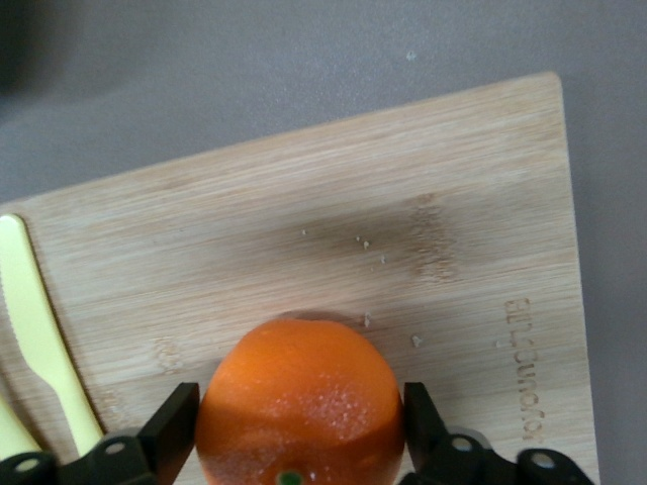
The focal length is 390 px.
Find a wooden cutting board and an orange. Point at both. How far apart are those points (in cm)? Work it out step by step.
Wooden cutting board: at (403, 202), depth: about 15.3 cm
Orange: at (303, 405), depth: about 12.1 cm
Gap in the image plane: about 7.6 cm
Depth gap = 15.3 - 12.1 = 3.2 cm
Total distance = sqrt(gap in the image plane^2 + depth gap^2) = sqrt(7.6^2 + 3.2^2) = 8.2 cm
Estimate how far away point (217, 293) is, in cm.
16.7
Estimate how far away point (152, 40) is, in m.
0.160
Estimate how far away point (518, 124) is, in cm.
14.5
